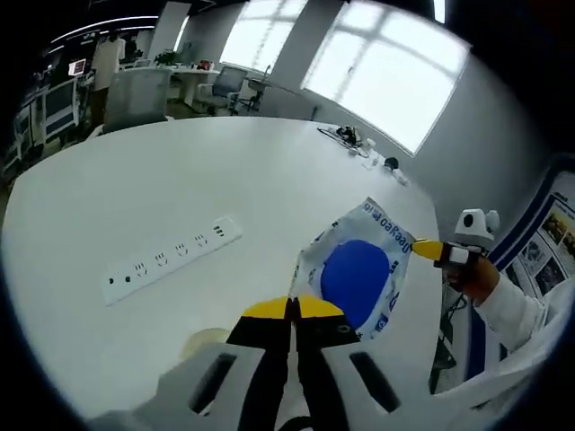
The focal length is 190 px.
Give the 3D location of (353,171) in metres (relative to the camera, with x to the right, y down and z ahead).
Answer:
(0.288, -0.201, 0.868)

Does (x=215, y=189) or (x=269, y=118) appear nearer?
(x=215, y=189)

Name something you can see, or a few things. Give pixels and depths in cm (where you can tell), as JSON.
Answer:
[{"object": "power strip", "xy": [171, 259], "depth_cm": 26.0}, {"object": "counter", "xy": [180, 180], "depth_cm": 39.0}, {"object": "plastic bag", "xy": [358, 275]}]

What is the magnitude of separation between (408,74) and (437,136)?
77.8 centimetres

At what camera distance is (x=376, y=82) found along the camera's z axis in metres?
1.668

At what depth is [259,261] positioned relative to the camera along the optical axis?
0.332 m

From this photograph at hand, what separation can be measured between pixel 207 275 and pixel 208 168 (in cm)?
30.4

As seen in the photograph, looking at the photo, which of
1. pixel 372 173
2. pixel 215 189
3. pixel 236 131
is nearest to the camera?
pixel 215 189

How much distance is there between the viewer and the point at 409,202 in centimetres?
95.3

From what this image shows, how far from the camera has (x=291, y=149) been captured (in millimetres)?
760

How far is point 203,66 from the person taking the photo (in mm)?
2184

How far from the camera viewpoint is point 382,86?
1659 millimetres

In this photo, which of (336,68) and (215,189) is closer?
(215,189)

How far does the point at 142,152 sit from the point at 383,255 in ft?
2.040

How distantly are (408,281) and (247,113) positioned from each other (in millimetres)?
2677

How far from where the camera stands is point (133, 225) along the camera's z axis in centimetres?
25.9

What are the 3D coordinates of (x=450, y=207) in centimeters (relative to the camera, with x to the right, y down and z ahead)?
(177.7, -6.6, 160.5)

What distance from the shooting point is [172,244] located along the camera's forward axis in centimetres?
27.8
